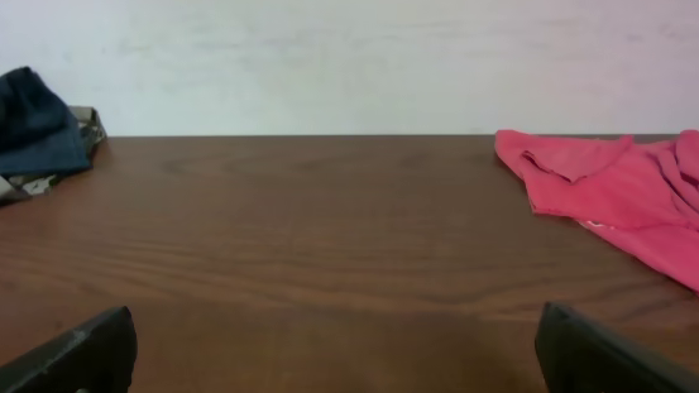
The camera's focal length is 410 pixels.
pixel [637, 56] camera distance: 52 centimeters.
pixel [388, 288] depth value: 35 centimeters.
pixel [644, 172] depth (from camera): 46 centimeters.
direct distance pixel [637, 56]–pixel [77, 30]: 77 centimeters.
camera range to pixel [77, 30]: 58 centimeters.
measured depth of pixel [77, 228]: 44 centimeters.
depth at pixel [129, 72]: 61 centimeters.
